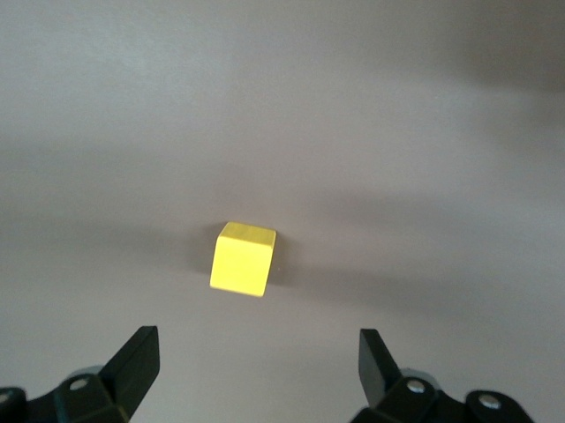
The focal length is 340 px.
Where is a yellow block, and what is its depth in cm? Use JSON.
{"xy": [244, 246], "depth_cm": 29.7}
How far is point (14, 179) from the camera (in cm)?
33.9
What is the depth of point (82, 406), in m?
0.096
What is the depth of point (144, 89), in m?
0.312
